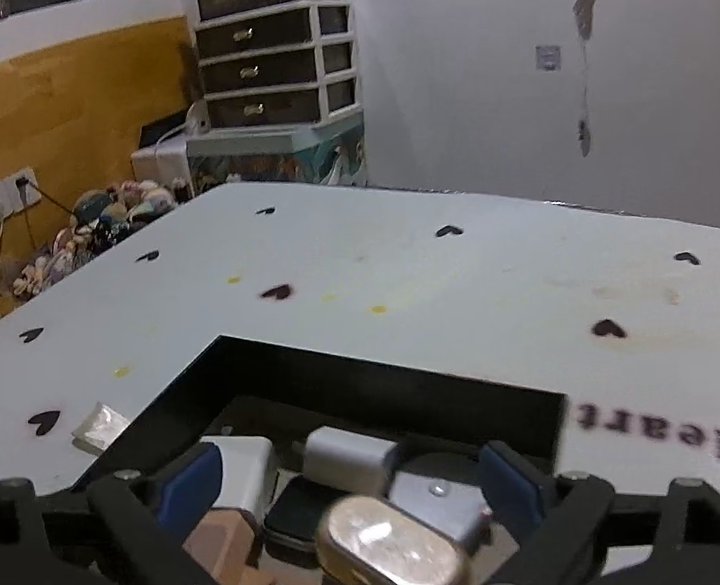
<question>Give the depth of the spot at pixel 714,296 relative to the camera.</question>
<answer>~14.9 inches</answer>
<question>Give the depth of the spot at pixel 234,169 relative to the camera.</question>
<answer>~44.5 inches</answer>
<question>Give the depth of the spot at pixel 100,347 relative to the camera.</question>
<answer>~16.6 inches</answer>
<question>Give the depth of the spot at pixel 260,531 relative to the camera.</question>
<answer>~9.1 inches</answer>
